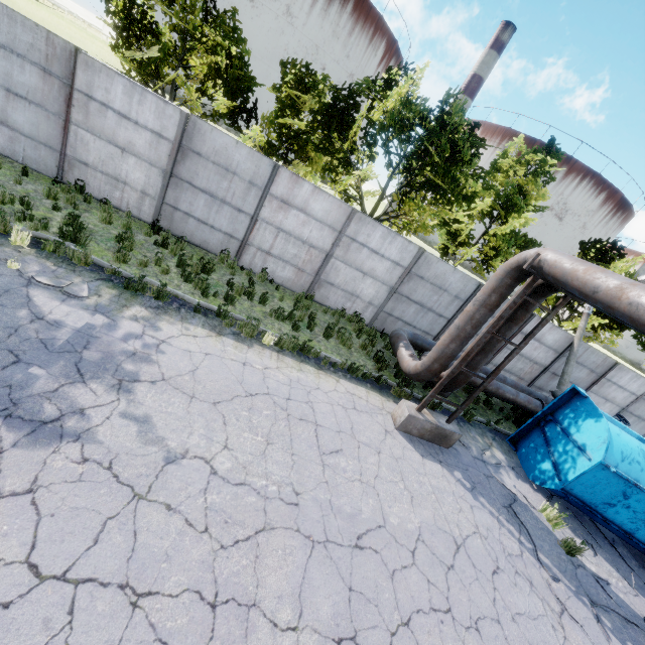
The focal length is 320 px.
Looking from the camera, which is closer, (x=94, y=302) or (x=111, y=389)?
(x=111, y=389)

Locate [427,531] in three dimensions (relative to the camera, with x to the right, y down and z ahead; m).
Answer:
(1.98, 3.93, 6.06)

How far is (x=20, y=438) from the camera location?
4.02 m

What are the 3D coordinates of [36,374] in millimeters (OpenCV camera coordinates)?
(-4243, 771, 4789)

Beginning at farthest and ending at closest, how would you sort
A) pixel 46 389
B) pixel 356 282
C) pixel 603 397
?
pixel 603 397 > pixel 356 282 > pixel 46 389

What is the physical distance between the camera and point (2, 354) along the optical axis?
478cm

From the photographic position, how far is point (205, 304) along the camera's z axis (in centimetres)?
838

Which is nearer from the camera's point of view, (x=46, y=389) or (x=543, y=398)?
(x=46, y=389)

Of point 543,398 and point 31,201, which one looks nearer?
point 31,201

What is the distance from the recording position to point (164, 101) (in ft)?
29.9

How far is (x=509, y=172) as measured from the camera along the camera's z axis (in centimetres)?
1731

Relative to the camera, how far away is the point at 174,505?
4.28 m

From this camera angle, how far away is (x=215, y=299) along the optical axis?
9.05 meters

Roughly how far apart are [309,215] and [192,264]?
4.23 m

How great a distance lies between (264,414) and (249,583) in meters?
2.81

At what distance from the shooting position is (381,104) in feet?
39.6

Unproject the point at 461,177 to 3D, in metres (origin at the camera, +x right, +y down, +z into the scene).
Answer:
(5.18, -5.40, 12.05)

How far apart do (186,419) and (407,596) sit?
14.4 ft

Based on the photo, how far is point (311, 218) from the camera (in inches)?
438

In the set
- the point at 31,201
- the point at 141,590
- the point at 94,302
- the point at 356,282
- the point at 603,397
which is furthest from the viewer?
the point at 603,397

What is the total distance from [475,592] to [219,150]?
486 inches

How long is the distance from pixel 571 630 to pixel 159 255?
12581 millimetres

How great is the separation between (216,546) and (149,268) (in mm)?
7096
